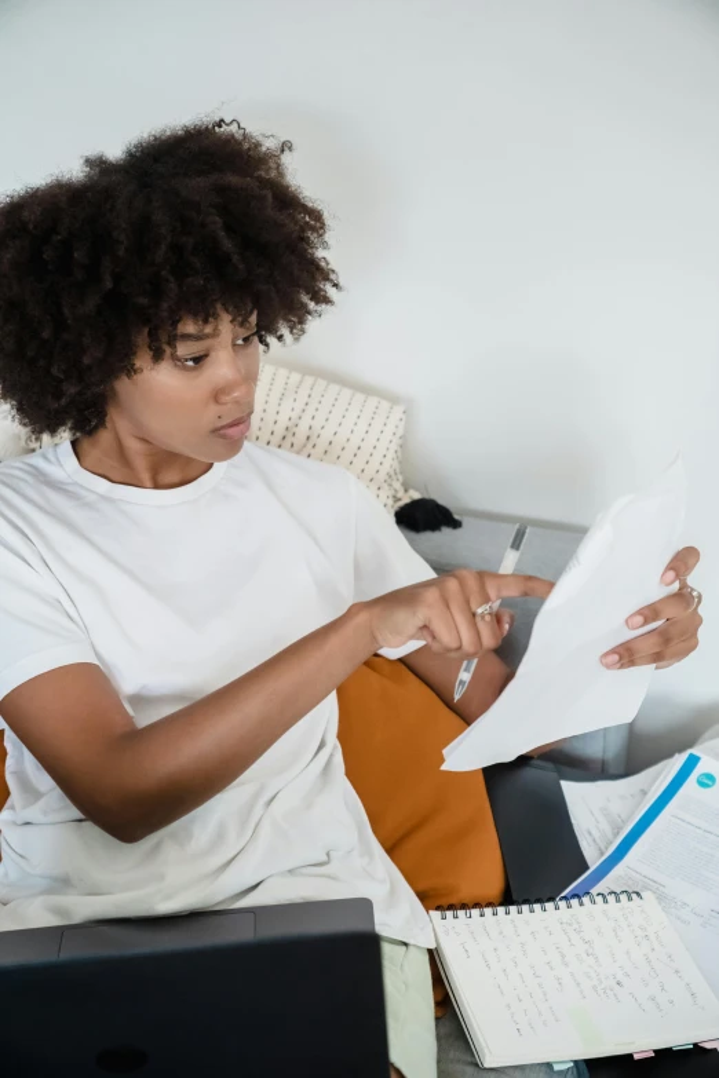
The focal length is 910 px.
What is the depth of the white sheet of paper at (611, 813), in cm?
126.3
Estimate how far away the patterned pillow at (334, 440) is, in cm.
149.8
